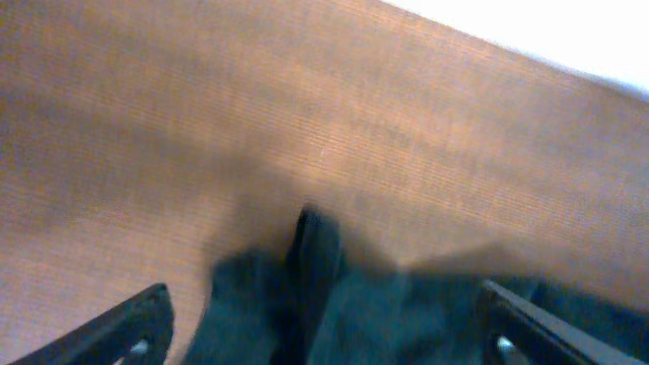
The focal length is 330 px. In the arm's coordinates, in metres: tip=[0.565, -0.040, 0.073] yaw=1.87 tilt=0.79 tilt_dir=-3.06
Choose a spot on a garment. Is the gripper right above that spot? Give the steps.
Garment: at (305, 309)
Spot straight below the gripper: (290, 295)
Offset right in the picture ≈ 0.008 m
Offset up in the picture ≈ -0.007 m
Picture right, in the arm's axes = (cos(yaw), sin(yaw)) = (cos(1.87), sin(1.87)) = (-0.295, 0.956)
Picture up, in the arm's axes = (-sin(yaw), cos(yaw)) = (-0.956, -0.295)
Move = offset right × picture right + offset up × picture up = 0.008 × (-0.295, 0.956) + (-0.007) × (-0.956, -0.295) = (0.004, 0.010) m
Target = tip + move = (0.565, -0.040) + (0.004, 0.010) = (0.569, -0.030) m
Length of the move = √(0.004² + 0.010²) = 0.011 m
Lined up (within 0.02 m)? 0.011 < 0.02, so yes
